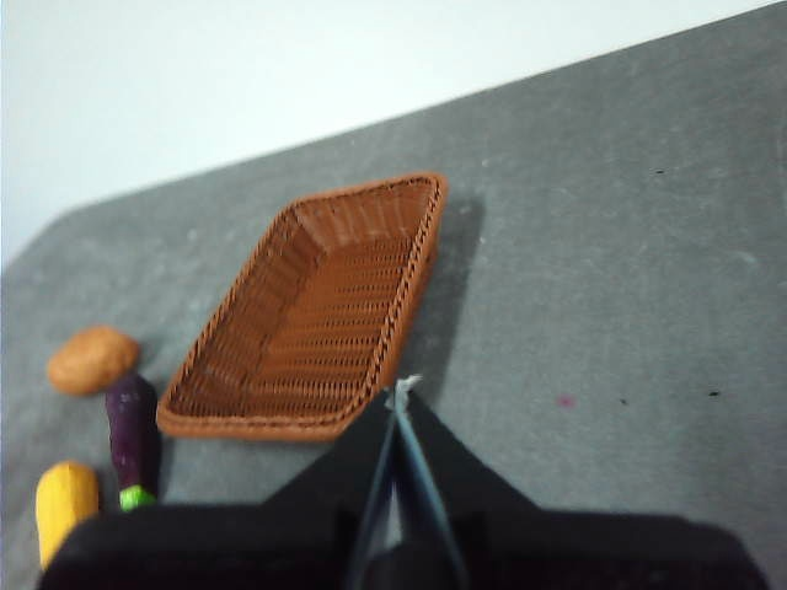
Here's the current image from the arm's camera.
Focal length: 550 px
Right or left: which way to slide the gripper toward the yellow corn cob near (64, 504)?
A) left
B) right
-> A) left
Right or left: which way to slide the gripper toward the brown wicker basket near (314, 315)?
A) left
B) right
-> A) left
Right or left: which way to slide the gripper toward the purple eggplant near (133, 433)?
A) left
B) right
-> A) left
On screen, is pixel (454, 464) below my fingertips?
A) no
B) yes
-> B) yes
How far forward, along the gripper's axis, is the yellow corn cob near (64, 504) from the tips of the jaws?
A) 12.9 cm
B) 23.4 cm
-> B) 23.4 cm
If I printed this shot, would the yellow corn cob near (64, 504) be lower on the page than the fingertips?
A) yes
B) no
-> A) yes
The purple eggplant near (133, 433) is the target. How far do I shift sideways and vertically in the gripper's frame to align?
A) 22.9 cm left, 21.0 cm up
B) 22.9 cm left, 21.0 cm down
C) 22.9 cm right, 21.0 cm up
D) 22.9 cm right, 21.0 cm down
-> B) 22.9 cm left, 21.0 cm down
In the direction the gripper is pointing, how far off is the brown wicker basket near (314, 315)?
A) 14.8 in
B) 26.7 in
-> A) 14.8 in
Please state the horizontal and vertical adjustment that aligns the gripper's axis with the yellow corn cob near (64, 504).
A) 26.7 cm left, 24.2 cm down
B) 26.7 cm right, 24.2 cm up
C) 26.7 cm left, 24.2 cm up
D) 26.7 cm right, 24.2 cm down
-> A) 26.7 cm left, 24.2 cm down
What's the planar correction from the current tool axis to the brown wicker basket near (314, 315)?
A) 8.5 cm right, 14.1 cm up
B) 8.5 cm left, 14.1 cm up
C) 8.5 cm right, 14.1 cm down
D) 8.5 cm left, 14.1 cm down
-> D) 8.5 cm left, 14.1 cm down
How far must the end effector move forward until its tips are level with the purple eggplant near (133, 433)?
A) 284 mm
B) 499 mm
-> A) 284 mm
